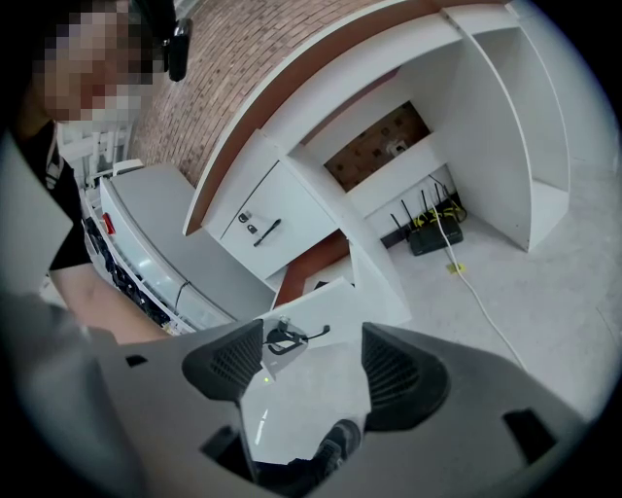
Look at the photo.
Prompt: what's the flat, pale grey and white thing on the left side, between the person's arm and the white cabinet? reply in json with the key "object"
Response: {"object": "large pale grey and white appliance or cabinet lying at an angle in the view"}

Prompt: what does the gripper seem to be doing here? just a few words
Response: opening or closing a drawer

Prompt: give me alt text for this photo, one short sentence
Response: a fisheye view past two black gripper fingers toward white furniture in a room with a brick-patterned surface.

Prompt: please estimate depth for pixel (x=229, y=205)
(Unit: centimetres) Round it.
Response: I'd estimate 32 cm.

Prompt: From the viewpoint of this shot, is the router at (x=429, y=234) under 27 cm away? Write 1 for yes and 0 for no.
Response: 0

